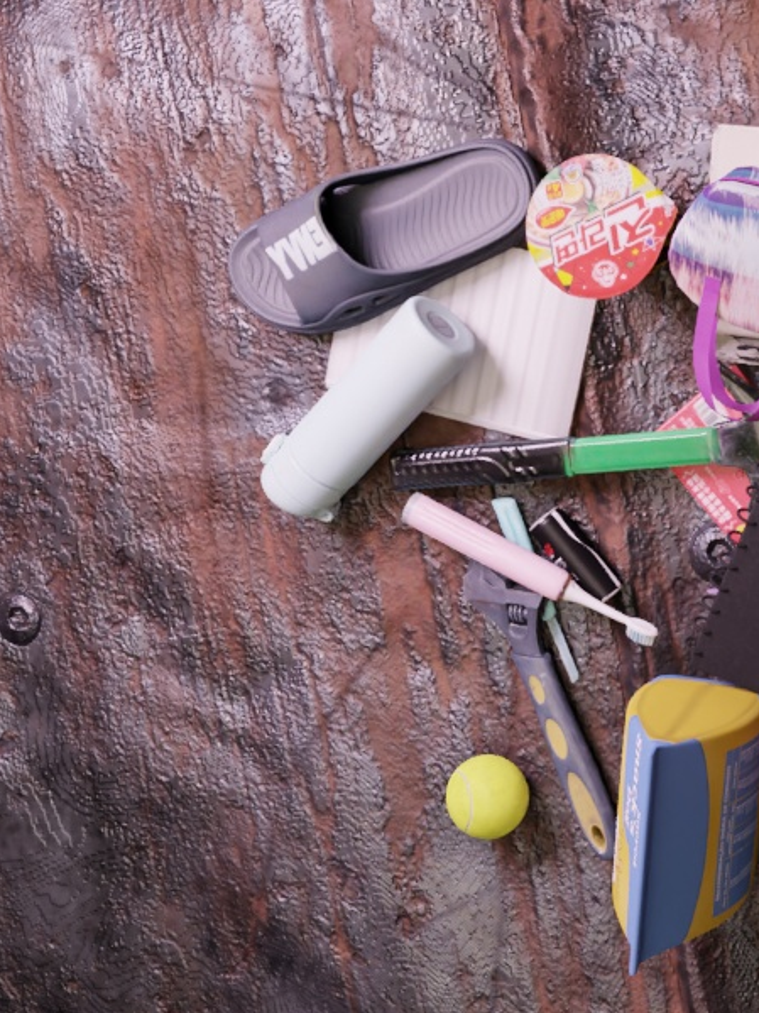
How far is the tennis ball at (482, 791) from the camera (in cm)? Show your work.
Edges: (487, 753), (487, 840)
Physical span parallel to the image plane ~ 6.9 cm
Span in pixels = 840 - 753 = 87 px
Focal length ~ 1550 px
Distance from the camera = focal length * physical span / span in pixels = 1550 * 6.9 / 87 = 122.9 cm
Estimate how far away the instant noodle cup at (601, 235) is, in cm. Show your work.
Edges: (524, 222), (675, 222)
Physical span parallel to the image plane ~ 11.0 cm
Span in pixels = 675 - 524 = 151 px
Distance from the camera = focal length * physical span / span in pixels = 1550 * 11.0 / 151 = 112.9 cm
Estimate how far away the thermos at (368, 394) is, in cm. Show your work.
Edges: (452, 311), (276, 507)
Physical span parallel to the image plane ~ 20.6 cm
Span in pixels = sqrt((452 - 276)**2 + (507 - 311)**2) = 263 px
Distance from the camera = focal length * physical span / span in pixels = 1550 * 20.6 / 263 = 121.4 cm
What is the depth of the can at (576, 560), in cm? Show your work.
Edges: (534, 522), (625, 604)
Physical span parallel to the image plane ~ 9.5 cm
Span in pixels = sqrt((625 - 534)**2 + (604 - 522)**2) = 122 px
Distance from the camera = focal length * physical span / span in pixels = 1550 * 9.5 / 122 = 120.7 cm
